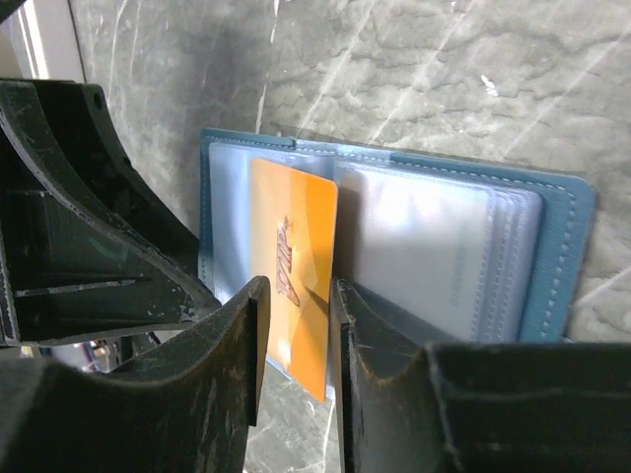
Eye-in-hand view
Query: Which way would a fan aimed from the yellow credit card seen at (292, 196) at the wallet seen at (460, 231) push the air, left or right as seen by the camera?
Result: right
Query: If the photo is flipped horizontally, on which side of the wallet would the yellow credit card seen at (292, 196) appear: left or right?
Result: right
